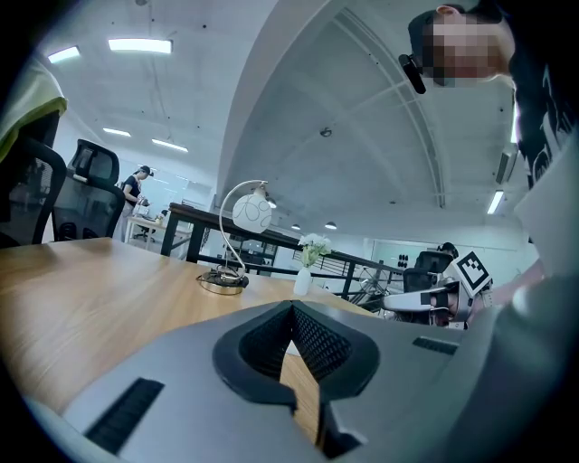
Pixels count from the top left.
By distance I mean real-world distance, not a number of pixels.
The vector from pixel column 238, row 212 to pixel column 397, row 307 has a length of 0.44m.
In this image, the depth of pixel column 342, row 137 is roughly 2.45m.
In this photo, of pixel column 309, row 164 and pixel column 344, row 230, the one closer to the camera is pixel column 309, row 164.
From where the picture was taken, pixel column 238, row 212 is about 0.40m away.
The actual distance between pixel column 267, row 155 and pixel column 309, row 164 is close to 1.22m.
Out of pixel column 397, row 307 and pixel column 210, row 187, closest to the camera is pixel column 397, row 307.
